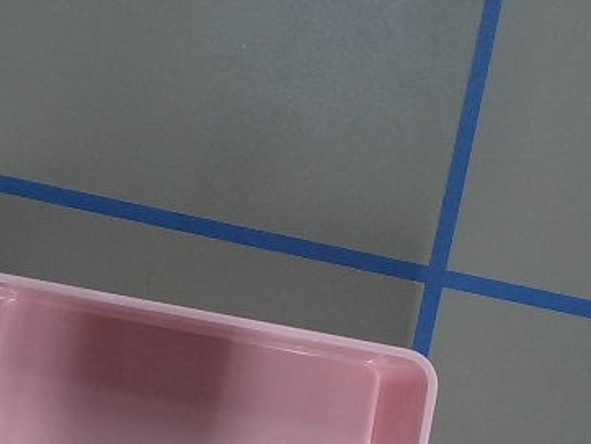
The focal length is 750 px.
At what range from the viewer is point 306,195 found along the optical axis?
44.3cm

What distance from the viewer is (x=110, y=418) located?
0.419 metres

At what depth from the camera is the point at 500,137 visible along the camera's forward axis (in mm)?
450

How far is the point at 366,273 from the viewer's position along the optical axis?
1.432 feet

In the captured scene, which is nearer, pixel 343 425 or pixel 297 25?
pixel 343 425

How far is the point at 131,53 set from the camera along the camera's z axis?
45.5cm

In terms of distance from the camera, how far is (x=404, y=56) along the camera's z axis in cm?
45.6

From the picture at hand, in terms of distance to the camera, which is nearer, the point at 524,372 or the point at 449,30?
the point at 524,372

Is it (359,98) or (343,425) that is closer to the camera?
(343,425)

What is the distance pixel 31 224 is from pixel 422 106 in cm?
23.9

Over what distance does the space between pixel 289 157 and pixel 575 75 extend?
6.88 inches

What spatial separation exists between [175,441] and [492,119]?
26.1cm

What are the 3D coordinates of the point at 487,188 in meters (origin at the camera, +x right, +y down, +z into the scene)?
(0.111, -0.019, 0.445)

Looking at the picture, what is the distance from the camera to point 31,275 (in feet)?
1.426

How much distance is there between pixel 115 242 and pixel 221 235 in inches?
2.44

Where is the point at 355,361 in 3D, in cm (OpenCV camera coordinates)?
(3.4, 7.9, 42.4)

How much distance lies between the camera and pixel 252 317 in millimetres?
431

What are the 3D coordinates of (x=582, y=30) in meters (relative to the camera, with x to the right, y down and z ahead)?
(0.169, -0.113, 0.460)

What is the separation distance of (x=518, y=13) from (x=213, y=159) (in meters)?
0.200

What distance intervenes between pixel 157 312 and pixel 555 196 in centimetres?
24.3

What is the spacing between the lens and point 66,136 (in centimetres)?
44.7
